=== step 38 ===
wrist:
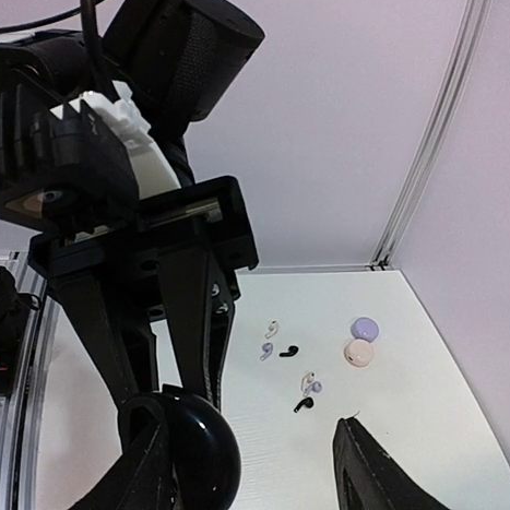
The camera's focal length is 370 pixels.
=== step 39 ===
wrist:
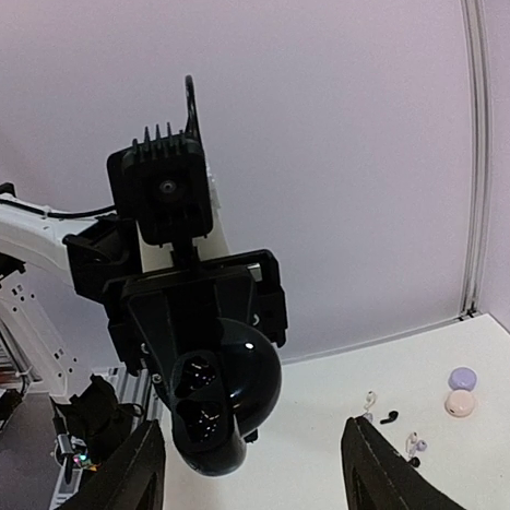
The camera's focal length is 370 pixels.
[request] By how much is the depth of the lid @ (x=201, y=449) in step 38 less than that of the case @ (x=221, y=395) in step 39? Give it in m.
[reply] 0.022m
